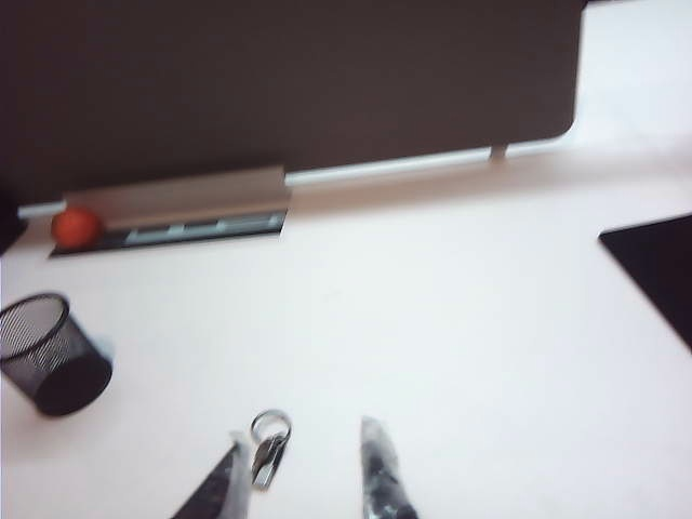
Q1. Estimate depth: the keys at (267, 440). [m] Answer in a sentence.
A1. The range from the camera to the keys at (267, 440) is 0.438 m.

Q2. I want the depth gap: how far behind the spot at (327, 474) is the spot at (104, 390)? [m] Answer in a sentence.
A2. Subtracting the depth of the spot at (327, 474) from that of the spot at (104, 390) gives 0.116 m.

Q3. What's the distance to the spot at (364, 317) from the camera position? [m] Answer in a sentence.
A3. Looking through the camera, the spot at (364, 317) is about 0.540 m away.

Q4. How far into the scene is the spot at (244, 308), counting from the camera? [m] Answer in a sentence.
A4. In this image, the depth of the spot at (244, 308) is roughly 0.587 m.

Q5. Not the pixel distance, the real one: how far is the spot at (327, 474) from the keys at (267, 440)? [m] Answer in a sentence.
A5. The actual distance between the spot at (327, 474) and the keys at (267, 440) is close to 0.064 m.

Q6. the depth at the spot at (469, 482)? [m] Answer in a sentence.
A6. From where the picture was taken, the spot at (469, 482) is about 0.382 m away.

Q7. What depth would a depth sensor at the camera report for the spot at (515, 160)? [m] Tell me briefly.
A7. The camera depth at the spot at (515, 160) is 0.740 m.

